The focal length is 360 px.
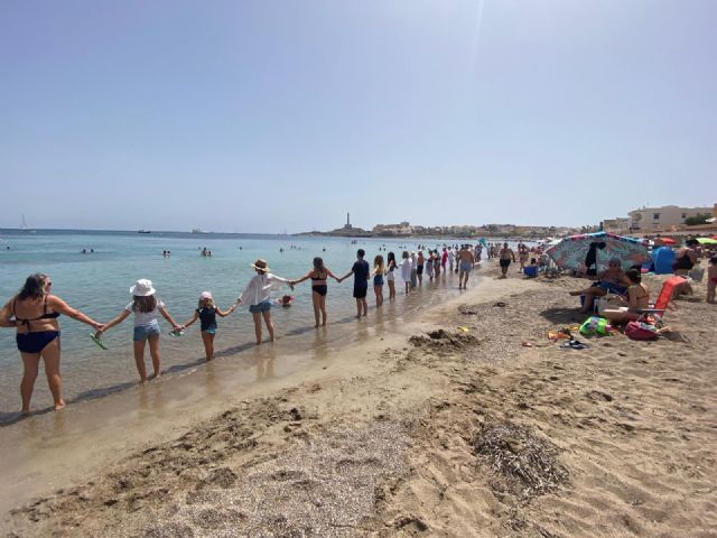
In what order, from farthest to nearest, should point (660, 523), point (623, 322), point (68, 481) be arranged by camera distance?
point (623, 322), point (68, 481), point (660, 523)

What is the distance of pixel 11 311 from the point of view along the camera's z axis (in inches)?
189

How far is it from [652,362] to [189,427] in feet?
23.1

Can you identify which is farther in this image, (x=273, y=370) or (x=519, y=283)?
(x=519, y=283)

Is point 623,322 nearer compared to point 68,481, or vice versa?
point 68,481

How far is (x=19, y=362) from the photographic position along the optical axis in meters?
6.89

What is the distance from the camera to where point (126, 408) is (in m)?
5.12

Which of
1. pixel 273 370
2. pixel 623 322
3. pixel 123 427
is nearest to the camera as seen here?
pixel 123 427

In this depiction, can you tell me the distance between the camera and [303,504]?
106 inches

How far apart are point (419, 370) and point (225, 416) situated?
9.55 feet

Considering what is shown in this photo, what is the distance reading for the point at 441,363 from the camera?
6.11 m

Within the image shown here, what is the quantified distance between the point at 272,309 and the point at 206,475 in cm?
871

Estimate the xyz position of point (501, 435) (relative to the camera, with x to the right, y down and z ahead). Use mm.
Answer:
(1414, 1647, 3590)

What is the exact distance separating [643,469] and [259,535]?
10.9 ft

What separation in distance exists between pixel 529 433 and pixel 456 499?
49.8 inches

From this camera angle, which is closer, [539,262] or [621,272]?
[621,272]

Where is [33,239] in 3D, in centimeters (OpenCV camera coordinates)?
(-6889, -628, 7675)

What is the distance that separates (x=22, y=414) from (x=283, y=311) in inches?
283

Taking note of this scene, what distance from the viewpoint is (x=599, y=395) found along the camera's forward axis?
4750 millimetres

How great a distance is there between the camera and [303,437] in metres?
3.73

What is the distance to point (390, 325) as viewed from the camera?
9.77 meters

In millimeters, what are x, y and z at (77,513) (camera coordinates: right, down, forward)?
(-2265, 1975, 2926)

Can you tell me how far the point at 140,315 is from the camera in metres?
5.81
